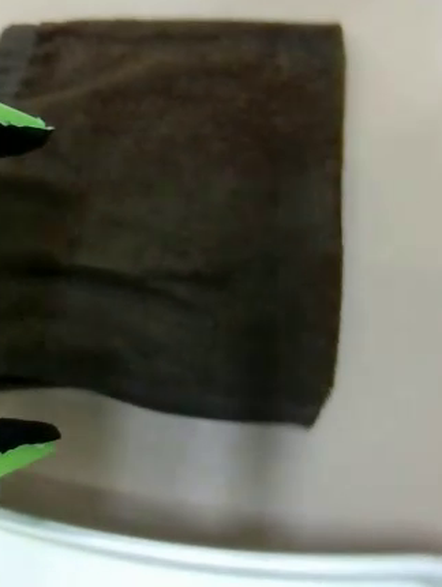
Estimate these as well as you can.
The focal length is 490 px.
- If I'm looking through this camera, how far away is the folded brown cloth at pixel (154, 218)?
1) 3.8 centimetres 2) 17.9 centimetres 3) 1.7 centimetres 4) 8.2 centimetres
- 2
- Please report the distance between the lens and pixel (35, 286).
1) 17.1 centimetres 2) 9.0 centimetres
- 1
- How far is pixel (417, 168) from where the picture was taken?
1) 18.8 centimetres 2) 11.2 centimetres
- 1
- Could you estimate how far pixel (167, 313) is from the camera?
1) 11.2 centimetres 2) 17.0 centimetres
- 2
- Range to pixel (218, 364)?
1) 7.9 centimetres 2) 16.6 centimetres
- 2
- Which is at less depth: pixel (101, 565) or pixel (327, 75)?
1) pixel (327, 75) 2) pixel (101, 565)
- 2
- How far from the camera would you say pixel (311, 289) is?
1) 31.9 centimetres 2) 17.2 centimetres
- 2
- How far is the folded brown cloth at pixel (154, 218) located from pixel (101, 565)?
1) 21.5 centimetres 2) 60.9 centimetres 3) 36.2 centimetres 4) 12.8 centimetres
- 4
